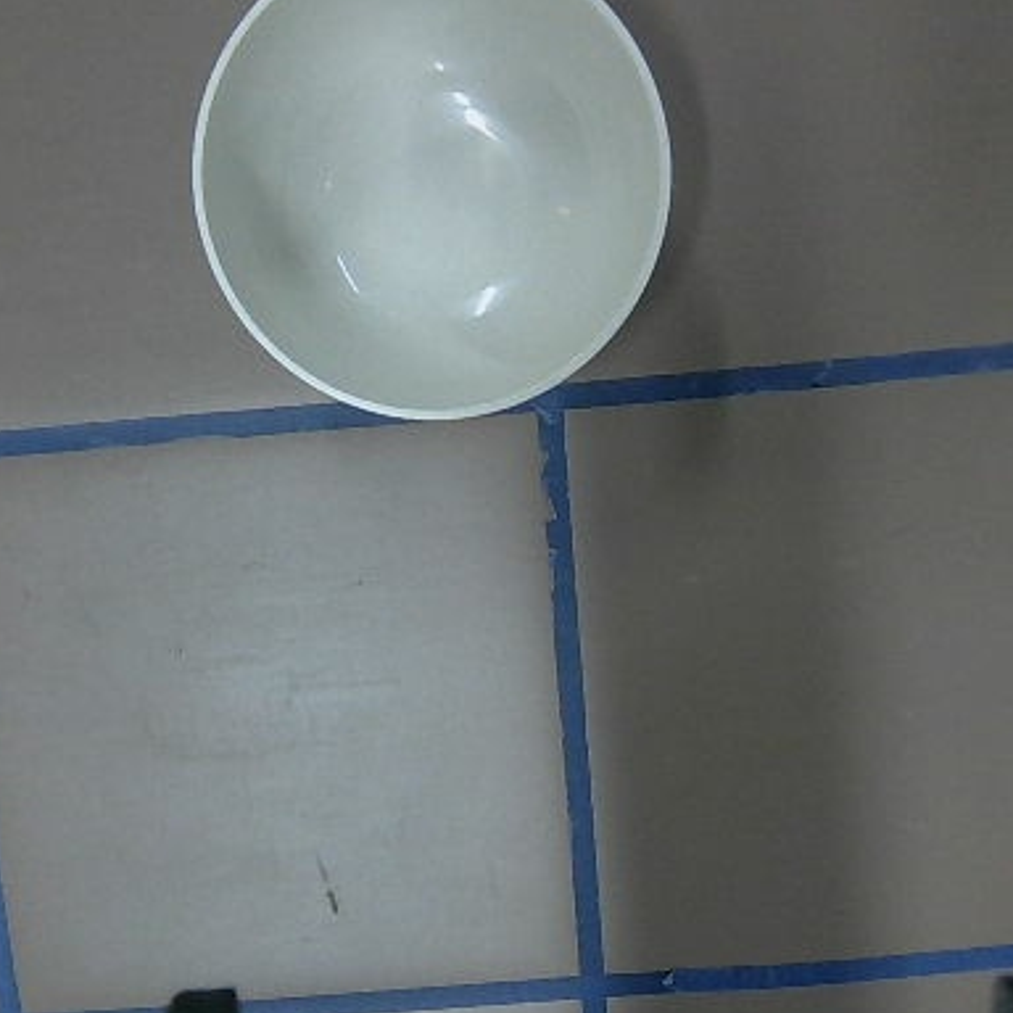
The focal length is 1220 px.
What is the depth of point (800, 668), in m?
0.478
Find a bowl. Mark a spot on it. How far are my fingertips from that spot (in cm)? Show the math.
Where the fingertips would meet: pixel (608, 1008), depth: about 16.0 cm
Bowl: pixel (433, 156), depth: about 44.8 cm
Ahead = object depth - fingertip depth = 44.8 - 16.0 = 28.8 cm
Right of the fingertips: about -4.2 cm
Down from the fingertips: about -20.9 cm
Total distance = sqrt(ahead^2 + right^2 + down^2) = sqrt(28.8^2 + (-4.2)^2 + (-20.9)^2) = 35.8 cm
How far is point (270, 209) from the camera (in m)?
0.428
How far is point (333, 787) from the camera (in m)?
0.488
